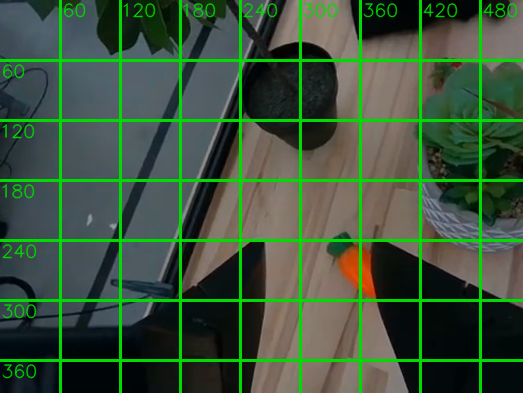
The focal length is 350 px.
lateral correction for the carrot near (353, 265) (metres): right: 0.059
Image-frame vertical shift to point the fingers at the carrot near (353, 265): down
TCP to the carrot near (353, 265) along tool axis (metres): 0.241
